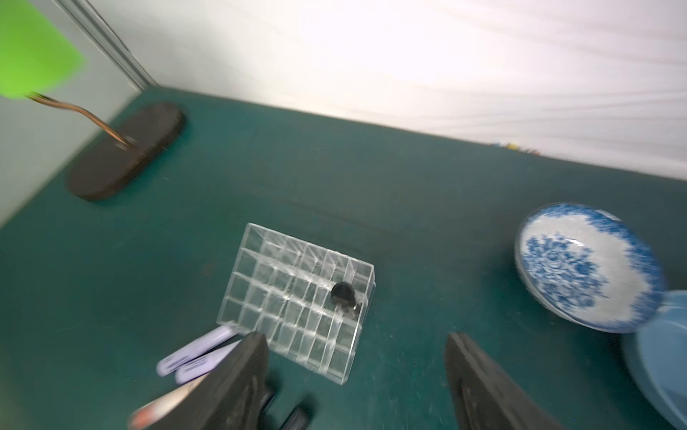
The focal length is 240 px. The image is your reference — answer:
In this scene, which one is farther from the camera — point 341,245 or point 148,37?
point 148,37

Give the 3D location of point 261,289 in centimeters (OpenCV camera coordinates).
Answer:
(-11.4, 9.5, 30.9)

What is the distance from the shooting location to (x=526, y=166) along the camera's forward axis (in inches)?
13.94

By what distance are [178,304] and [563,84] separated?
21.89 inches

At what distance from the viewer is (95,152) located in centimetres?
43.7

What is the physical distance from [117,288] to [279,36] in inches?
16.21

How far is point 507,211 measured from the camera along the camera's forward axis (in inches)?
12.79

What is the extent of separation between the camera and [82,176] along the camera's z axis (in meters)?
0.41

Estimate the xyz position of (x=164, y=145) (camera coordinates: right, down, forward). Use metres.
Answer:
(-0.350, -0.112, 0.450)

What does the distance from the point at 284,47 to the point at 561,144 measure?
1.457ft

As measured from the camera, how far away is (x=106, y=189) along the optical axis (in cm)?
39.9

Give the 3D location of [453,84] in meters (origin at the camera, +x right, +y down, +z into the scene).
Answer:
(0.147, -0.167, 0.346)

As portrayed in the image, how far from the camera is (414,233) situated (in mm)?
324

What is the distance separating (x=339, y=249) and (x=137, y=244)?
0.31 meters

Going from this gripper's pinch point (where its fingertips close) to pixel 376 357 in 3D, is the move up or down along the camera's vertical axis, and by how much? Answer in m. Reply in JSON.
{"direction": "down", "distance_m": 0.099}

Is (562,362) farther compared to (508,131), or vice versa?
(508,131)

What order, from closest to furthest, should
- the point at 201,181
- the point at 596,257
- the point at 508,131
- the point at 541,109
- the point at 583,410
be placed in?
the point at 583,410 < the point at 596,257 < the point at 541,109 < the point at 508,131 < the point at 201,181

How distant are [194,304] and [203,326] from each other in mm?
32

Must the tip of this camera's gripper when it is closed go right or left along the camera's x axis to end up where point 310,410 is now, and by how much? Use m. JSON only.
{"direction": "left", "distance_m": 0.042}

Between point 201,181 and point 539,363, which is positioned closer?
point 539,363

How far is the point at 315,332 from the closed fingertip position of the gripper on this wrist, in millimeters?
205

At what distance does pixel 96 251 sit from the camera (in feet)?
1.19

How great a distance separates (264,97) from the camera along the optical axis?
476 mm

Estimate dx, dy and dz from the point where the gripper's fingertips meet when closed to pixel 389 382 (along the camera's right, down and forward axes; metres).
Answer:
(0.040, 0.116, 0.155)

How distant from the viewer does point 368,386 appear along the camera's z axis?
25.0 cm

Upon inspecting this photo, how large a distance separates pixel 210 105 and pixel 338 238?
0.41 m

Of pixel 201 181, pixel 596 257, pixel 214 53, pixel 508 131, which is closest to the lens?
pixel 596 257
